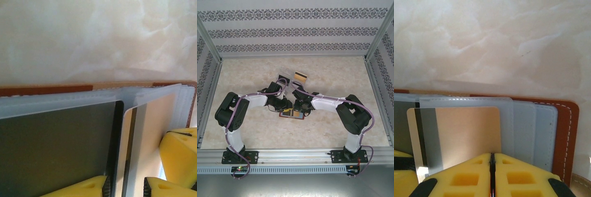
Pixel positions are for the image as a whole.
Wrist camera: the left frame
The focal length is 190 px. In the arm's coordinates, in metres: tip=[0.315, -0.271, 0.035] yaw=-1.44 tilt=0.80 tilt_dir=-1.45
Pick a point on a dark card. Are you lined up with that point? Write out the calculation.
Dark card: at (47, 153)
Spot straight below the gripper: (117, 177)
Offset right in the picture ≈ -0.030 m
Offset up in the picture ≈ 0.031 m
Picture right, in the arm's axes = (cos(yaw), sin(yaw)) = (cos(-1.44), sin(-1.44)) = (0.130, -0.991)
Picture up, in the arm's axes = (-sin(yaw), cos(yaw)) = (0.991, 0.130)
Move = offset right × picture right + offset up × picture up = -0.030 × (0.130, -0.991) + 0.031 × (0.991, 0.130) = (0.027, 0.034) m
Target = tip + move = (0.315, -0.271) + (0.027, 0.034) = (0.342, -0.237) m
Distance to move = √(0.027² + 0.034²) = 0.043 m
Lined up (within 0.02 m)? 0.043 ≥ 0.02, so no
